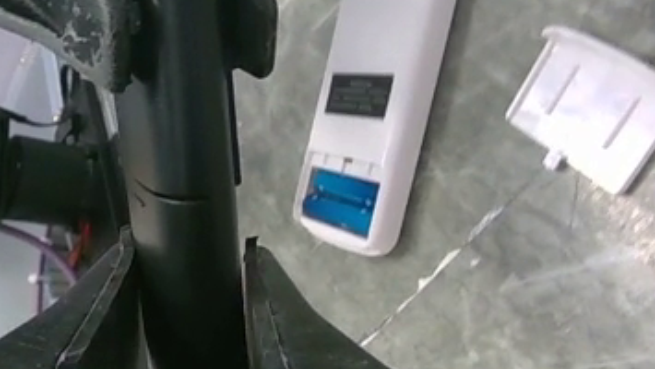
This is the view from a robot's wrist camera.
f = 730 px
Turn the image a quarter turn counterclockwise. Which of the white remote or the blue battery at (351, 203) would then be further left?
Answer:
The white remote.
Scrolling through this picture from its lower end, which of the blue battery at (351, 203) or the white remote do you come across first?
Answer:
The blue battery.
